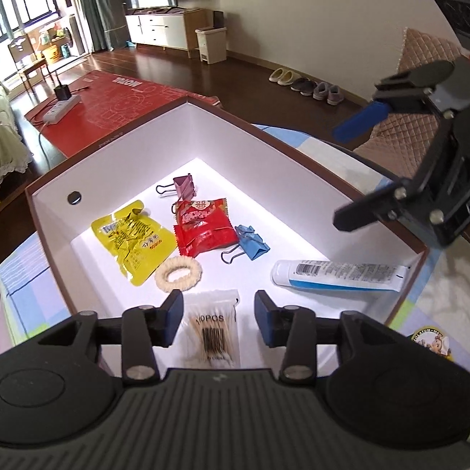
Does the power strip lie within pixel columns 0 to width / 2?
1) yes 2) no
1
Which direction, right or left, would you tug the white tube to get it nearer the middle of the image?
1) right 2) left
2
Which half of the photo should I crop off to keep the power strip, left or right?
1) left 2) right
2
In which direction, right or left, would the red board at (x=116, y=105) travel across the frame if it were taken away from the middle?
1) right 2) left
2
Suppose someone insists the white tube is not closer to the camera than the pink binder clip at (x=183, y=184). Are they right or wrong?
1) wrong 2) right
1
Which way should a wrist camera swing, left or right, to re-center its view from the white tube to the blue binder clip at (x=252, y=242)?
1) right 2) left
2
